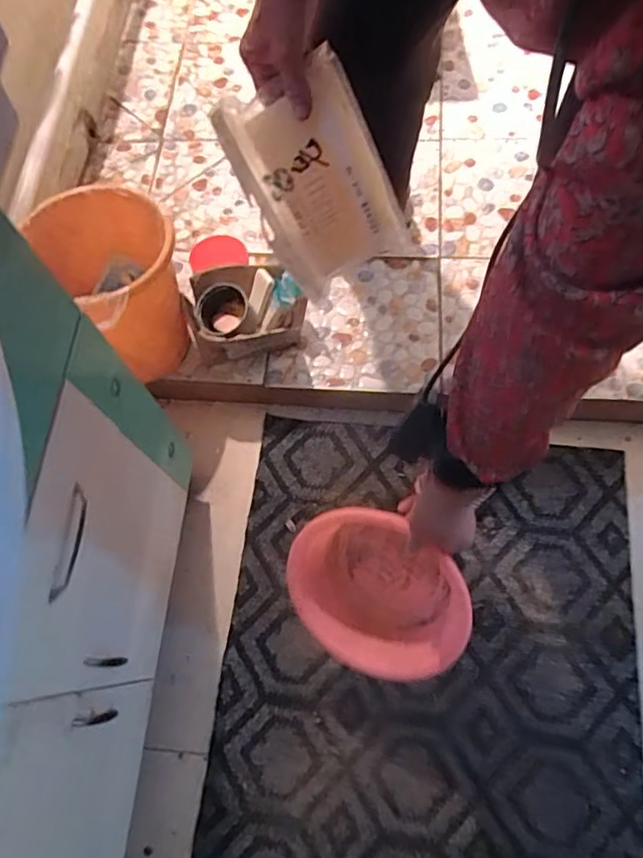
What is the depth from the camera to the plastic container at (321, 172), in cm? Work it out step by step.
Opposite edges: (220, 100), (321, 296)
Real span across the view ≈ 24.5 cm
Span in pixels = sqrt((321 - 220)^2 + (296 - 100)^2) = 220 px
Focal length ≈ 570 px
Depth = focal length * real span / span in pixels = 570 * 24.5 / 220 = 63.5 cm
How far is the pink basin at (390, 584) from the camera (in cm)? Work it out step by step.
Opposite edges: (288, 593), (470, 594)
Real span across the view ≈ 24.3 cm
Span in pixels = sqrt((470 - 288)^2 + (594 - 593)^2) = 182 px
Depth = focal length * real span / span in pixels = 570 * 24.3 / 182 = 76.1 cm
